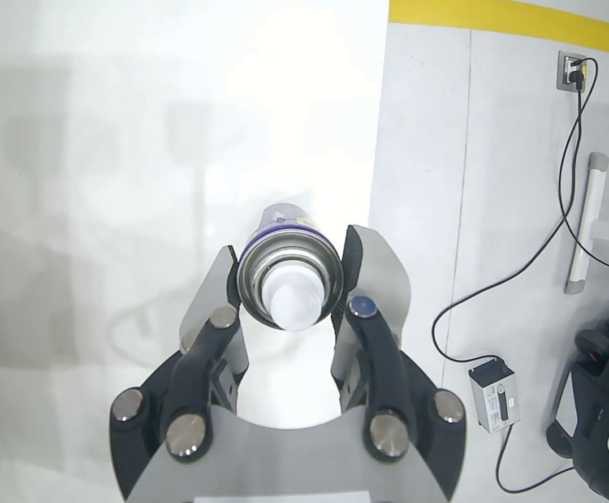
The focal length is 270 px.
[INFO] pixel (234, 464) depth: 0.062 meters
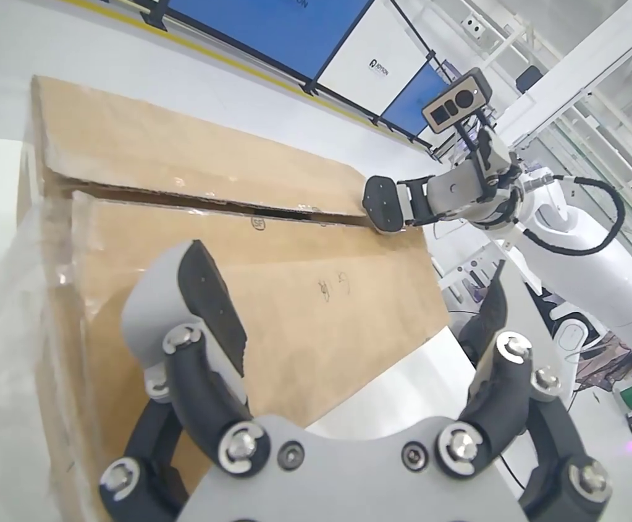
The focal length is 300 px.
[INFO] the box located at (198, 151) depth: 0.213 meters
